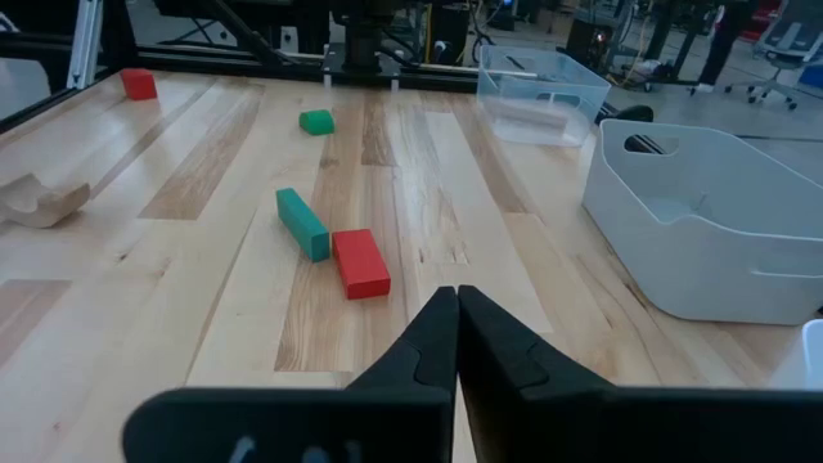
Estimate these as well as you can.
the red block at 364,274 width across: 3.2 cm
shallower of the small green block at 315,120 and the red block at 364,274: the red block
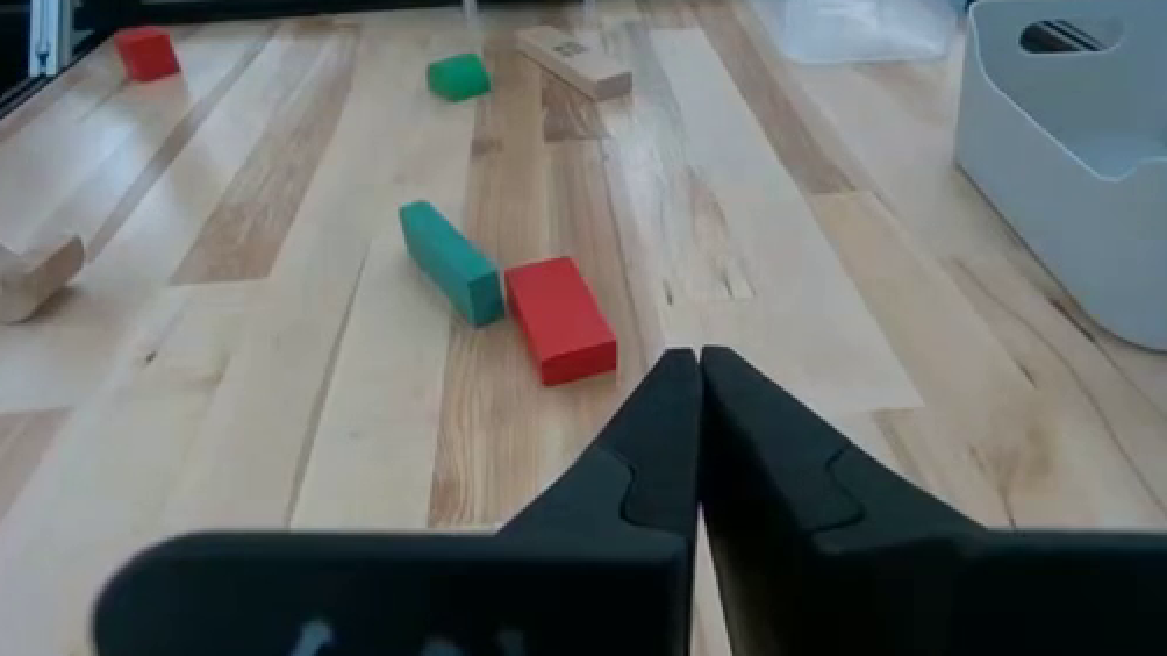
shallower of the small green block at 459,82 and the red block at 552,303: the red block
